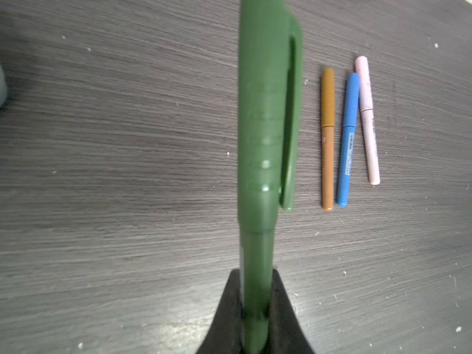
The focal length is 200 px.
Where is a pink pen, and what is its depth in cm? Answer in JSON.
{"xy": [362, 65], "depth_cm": 23.1}
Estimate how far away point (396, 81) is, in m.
0.267
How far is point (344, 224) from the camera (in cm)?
21.5
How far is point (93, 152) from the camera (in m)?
0.136
